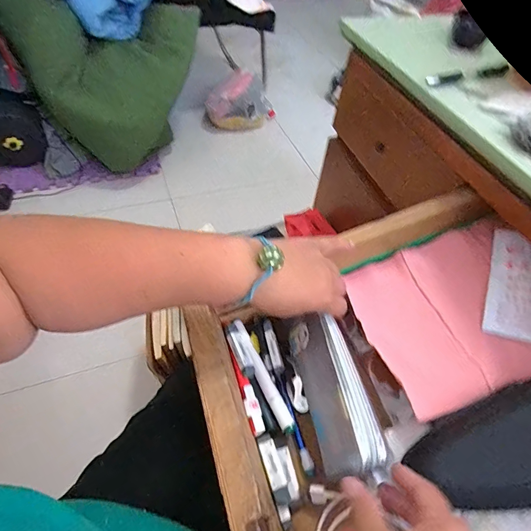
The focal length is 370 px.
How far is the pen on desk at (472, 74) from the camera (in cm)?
46.2
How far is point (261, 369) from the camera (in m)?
0.41
